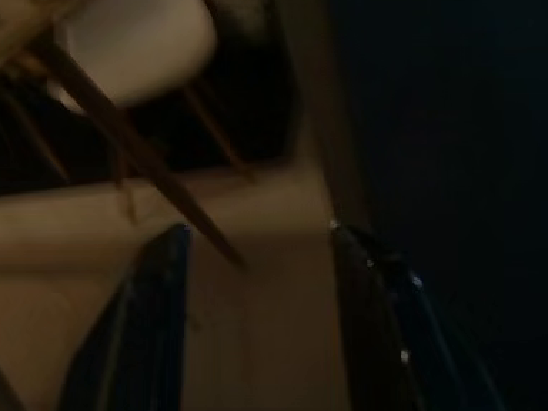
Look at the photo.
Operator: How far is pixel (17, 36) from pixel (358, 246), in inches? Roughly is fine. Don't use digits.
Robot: thirty-three inches
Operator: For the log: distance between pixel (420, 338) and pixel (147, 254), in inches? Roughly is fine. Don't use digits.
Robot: two inches
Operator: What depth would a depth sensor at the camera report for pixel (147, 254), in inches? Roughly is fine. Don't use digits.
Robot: four inches
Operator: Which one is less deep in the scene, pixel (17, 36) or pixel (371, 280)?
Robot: pixel (371, 280)
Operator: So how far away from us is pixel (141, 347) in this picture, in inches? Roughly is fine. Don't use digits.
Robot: three inches
